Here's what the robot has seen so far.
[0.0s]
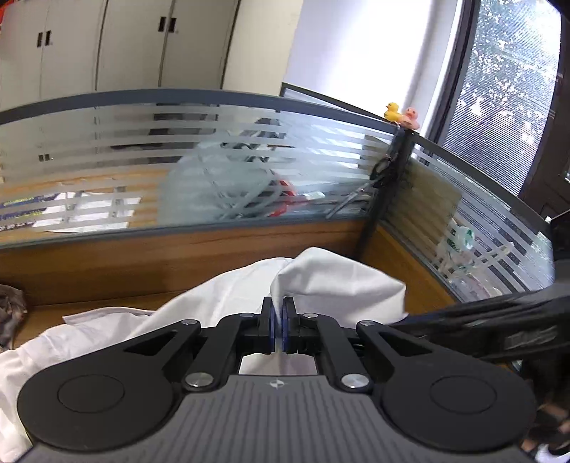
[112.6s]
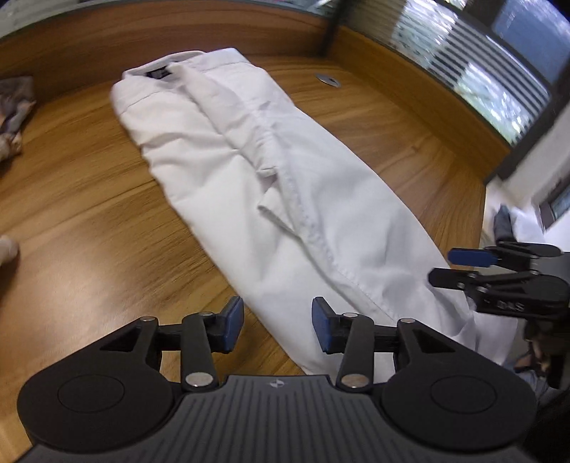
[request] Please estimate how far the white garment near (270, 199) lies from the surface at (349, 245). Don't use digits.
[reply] seven centimetres
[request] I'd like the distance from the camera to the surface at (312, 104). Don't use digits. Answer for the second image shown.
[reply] forty-three centimetres
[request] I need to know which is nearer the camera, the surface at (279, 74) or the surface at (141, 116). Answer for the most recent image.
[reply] the surface at (141, 116)
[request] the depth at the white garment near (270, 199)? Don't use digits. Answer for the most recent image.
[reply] twenty-one centimetres
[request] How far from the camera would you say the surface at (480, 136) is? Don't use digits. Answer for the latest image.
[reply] fifty-one centimetres
